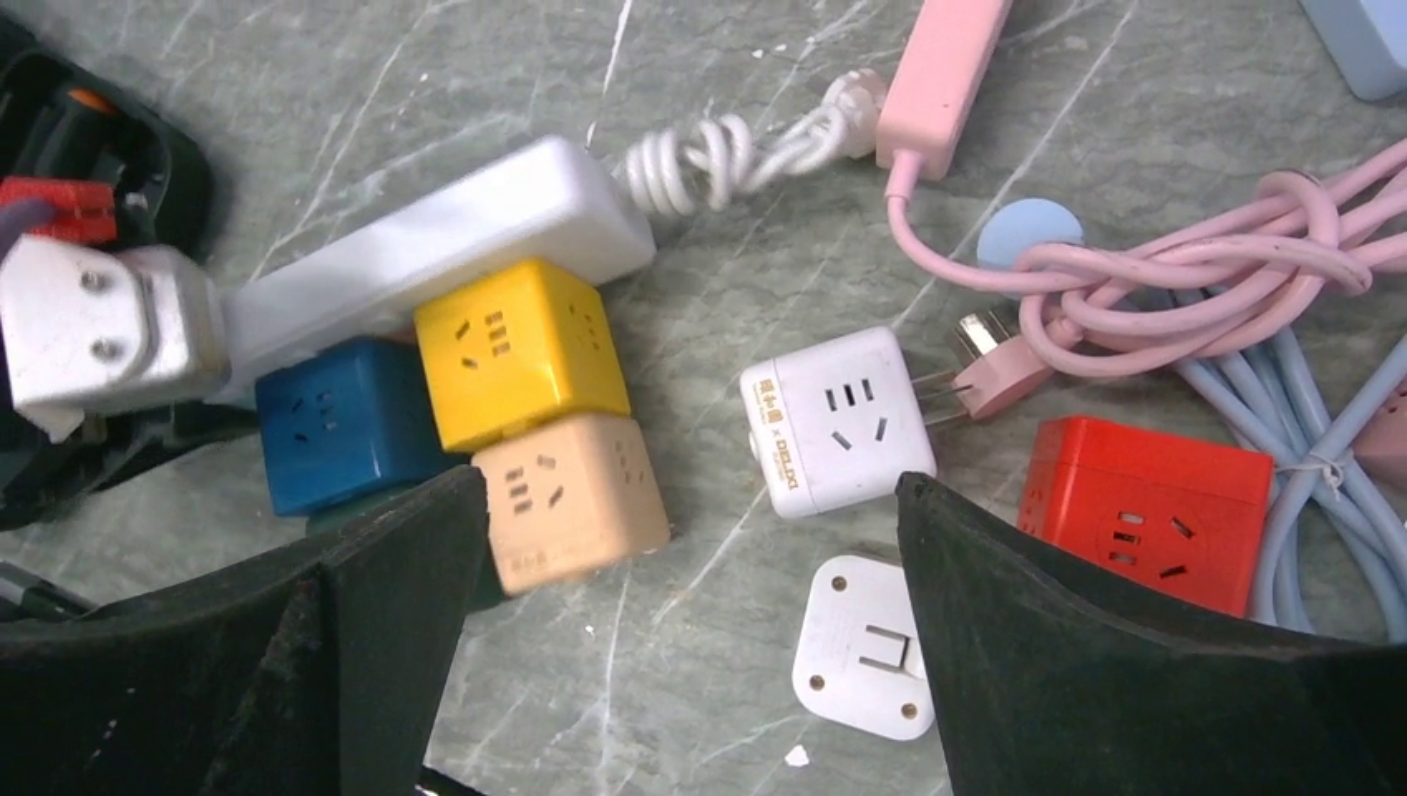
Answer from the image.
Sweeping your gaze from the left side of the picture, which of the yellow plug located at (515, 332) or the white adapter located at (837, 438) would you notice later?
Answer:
The white adapter.
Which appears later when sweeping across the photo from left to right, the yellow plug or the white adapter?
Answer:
The white adapter.
